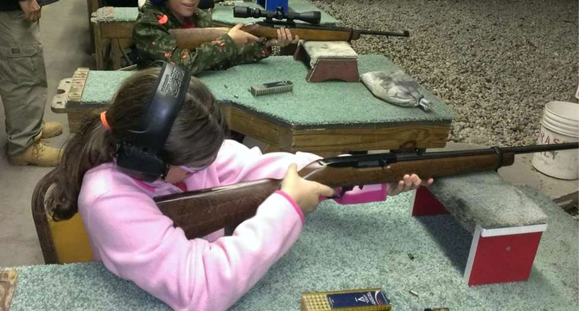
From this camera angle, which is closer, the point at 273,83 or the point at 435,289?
the point at 435,289

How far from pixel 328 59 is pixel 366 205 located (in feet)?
3.69

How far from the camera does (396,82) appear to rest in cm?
271

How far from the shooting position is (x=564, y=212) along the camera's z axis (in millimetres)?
2277

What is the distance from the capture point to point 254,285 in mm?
1482

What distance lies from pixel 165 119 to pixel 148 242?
0.30 metres

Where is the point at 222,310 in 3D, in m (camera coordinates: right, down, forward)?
(-0.16, 0.38, 1.33)

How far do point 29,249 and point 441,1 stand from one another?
672 cm

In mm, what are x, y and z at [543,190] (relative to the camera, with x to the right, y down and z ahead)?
(1703, 233, 3664)

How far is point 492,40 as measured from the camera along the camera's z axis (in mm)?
6355

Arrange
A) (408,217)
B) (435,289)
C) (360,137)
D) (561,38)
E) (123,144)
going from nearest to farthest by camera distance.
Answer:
(123,144)
(435,289)
(408,217)
(360,137)
(561,38)

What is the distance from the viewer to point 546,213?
2250mm

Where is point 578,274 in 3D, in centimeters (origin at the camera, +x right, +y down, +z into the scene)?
(91, 37, 171)

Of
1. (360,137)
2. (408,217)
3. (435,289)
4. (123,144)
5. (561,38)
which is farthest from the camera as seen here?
(561,38)

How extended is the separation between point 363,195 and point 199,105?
31.3 inches

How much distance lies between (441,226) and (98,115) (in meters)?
1.14

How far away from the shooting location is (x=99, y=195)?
50.1 inches

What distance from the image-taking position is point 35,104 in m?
3.55

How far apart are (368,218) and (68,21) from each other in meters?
5.86

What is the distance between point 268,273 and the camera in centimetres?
154

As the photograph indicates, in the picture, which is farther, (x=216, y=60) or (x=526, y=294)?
(x=216, y=60)

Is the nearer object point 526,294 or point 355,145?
point 526,294

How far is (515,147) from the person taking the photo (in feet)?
5.71
